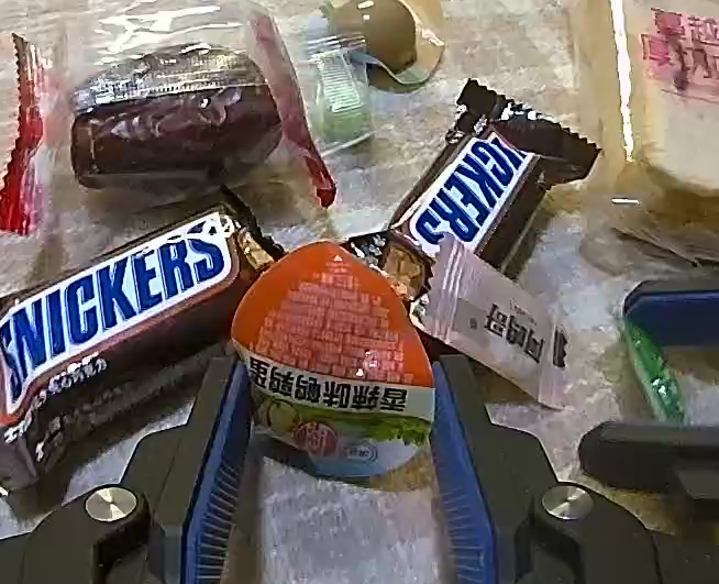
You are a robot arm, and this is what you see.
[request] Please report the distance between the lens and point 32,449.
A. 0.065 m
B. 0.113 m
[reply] B. 0.113 m
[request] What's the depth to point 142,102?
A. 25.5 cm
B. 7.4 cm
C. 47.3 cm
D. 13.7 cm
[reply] D. 13.7 cm
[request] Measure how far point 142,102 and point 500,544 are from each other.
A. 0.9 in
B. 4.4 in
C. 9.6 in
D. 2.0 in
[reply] B. 4.4 in
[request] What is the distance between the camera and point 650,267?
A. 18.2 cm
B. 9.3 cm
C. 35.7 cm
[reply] A. 18.2 cm
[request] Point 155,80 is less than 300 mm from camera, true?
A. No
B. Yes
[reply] B. Yes
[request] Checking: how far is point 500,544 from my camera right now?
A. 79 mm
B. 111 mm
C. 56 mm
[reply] A. 79 mm
